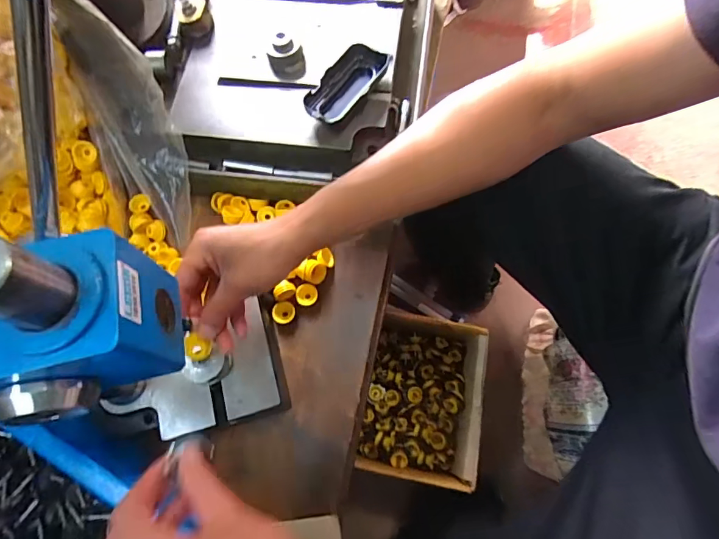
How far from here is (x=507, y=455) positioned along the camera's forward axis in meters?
0.782

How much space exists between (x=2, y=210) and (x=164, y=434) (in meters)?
0.313

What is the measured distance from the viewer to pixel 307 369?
0.470 meters

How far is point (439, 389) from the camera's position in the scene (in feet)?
2.276

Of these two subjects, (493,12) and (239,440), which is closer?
(239,440)

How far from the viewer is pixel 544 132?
358mm

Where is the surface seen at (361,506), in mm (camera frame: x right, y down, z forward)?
(3, 437, 793)

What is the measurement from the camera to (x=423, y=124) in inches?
14.98

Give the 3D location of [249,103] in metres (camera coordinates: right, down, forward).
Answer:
(-0.129, -0.195, 0.506)

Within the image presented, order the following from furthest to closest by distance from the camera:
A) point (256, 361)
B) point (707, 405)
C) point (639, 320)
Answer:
point (639, 320)
point (256, 361)
point (707, 405)

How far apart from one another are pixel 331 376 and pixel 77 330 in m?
0.298

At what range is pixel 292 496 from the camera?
16.50 inches

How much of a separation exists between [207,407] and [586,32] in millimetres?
1236

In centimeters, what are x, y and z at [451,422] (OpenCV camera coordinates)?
(14.9, 24.7, 69.8)

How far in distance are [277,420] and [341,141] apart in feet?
1.004

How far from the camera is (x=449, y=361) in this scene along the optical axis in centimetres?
72.0

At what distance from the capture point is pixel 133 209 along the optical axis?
510 millimetres

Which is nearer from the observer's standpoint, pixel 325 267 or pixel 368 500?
pixel 325 267

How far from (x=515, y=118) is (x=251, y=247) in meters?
0.238

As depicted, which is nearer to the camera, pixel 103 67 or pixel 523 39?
pixel 103 67

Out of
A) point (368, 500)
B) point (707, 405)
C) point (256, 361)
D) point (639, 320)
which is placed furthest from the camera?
point (368, 500)

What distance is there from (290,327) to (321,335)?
1.37 inches

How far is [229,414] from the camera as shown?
0.403m
